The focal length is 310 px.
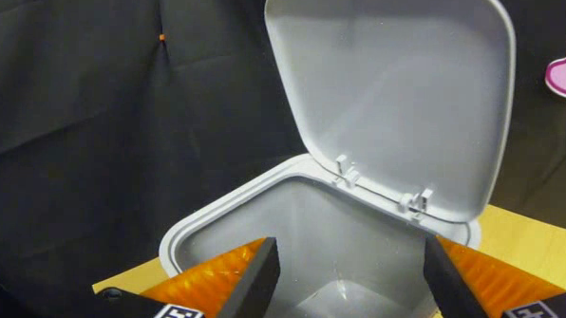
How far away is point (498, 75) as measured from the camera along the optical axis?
127 millimetres

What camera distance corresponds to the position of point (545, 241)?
0.411 metres

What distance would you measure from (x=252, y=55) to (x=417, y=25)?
0.649 meters

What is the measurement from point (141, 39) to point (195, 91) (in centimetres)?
22.0

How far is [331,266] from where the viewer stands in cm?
47.3

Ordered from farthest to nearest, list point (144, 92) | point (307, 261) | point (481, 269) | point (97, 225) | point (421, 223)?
point (97, 225) > point (144, 92) > point (307, 261) > point (421, 223) > point (481, 269)

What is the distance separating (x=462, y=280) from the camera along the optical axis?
0.317 ft

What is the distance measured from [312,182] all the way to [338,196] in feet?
0.114

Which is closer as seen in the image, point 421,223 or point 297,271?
point 421,223

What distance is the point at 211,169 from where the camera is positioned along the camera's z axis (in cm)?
90.0

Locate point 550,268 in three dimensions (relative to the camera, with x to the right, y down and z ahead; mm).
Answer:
(460, 258, 360)

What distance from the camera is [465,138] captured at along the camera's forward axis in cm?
17.3

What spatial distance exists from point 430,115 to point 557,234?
0.539 meters

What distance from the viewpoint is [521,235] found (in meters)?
0.446

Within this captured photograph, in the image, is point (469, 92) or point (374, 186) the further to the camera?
point (374, 186)

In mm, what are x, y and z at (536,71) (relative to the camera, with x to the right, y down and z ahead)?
(333, -122, 284)

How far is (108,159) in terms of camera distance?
0.980m

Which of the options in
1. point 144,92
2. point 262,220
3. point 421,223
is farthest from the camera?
point 144,92

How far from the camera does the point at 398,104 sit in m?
0.203

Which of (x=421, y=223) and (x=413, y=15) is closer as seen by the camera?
(x=413, y=15)

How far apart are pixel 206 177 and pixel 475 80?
0.857 metres

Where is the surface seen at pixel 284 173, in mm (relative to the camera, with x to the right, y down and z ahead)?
(1, 18, 345)

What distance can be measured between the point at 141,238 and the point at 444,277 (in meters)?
1.283
